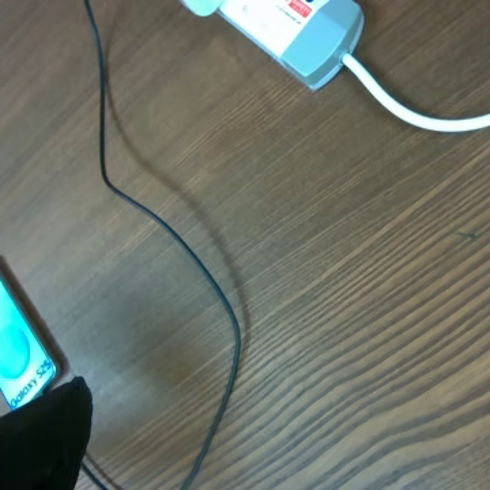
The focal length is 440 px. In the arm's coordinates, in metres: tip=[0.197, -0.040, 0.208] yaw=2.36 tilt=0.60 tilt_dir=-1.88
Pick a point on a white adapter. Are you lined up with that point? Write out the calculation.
White adapter: pixel (305, 31)
Spot straight below the gripper: (401, 325)
Gap right in the image ≈ -0.062 m
Gap up in the image ≈ 0.210 m
Image right, in the arm's axes = (cos(yaw), sin(yaw)) = (cos(2.36), sin(2.36)) = (-0.710, 0.704)
Image up, in the arm's axes = (-sin(yaw), cos(yaw)) = (-0.704, -0.710)
Move = gap right · image right + gap up · image up = -0.062 · (-0.710, 0.704) + 0.210 · (-0.704, -0.710) = (-0.104, -0.193) m
Goal = tip + move = (0.197, -0.040) + (-0.104, -0.193) = (0.093, -0.233) m
Length of the move = √((-0.104)² + (-0.193)²) = 0.219 m
Lined up (within 0.02 m)? 0.219 ≥ 0.02, so no
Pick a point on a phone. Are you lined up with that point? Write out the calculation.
Phone: pixel (15, 355)
Spot straight below the gripper: (401, 325)
Gap right in the image ≈ -0.354 m
Gap up in the image ≈ -0.040 m
Image right, in the arm's axes = (cos(yaw), sin(yaw)) = (cos(2.36), sin(2.36)) = (-0.710, 0.704)
Image up, in the arm's axes = (-sin(yaw), cos(yaw)) = (-0.704, -0.710)
Move = gap right · image right + gap up · image up = -0.354 · (-0.710, 0.704) + (-0.040) · (-0.704, -0.710) = (0.279, -0.221) m
Goal = tip + move = (0.197, -0.040) + (0.279, -0.221) = (0.476, -0.261) m
Length of the move = √(0.279² + (-0.221)²) = 0.356 m
Lined up (within 0.02 m)? 0.356 ≥ 0.02, so no
